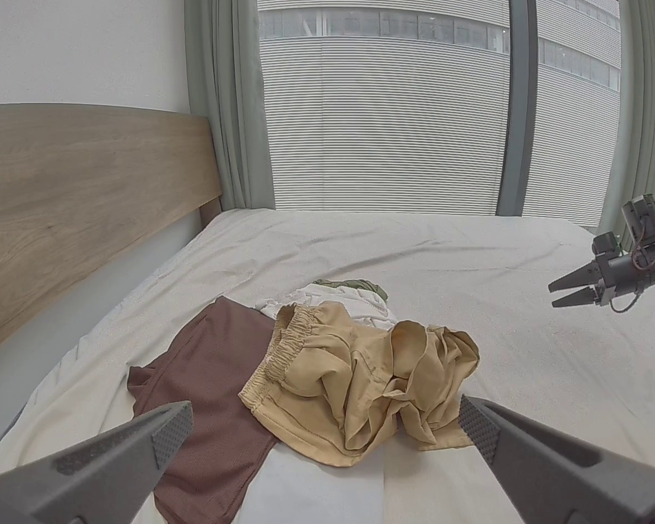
Input: The spot at pixel column 576, row 169 or the spot at pixel column 282, row 284: which one is nearer the camera?
Output: The spot at pixel column 282, row 284.
Input: Is the spot at pixel column 318, row 237 nearer to the camera than the spot at pixel column 465, row 57, or the other way round?
Output: The spot at pixel column 318, row 237.
Input: How far back from the lens is the spot at pixel column 506, row 25? Give it in feet.
Output: 3.7ft.
Input: What's the depth to the spot at pixel column 434, row 179? Give it in feet.
Output: 4.9ft.
Input: How far would I have to move to get from the spot at pixel column 464, row 146 to the spot at pixel column 576, row 169 in a straight line? Give it in feet.
Output: 2.5ft.
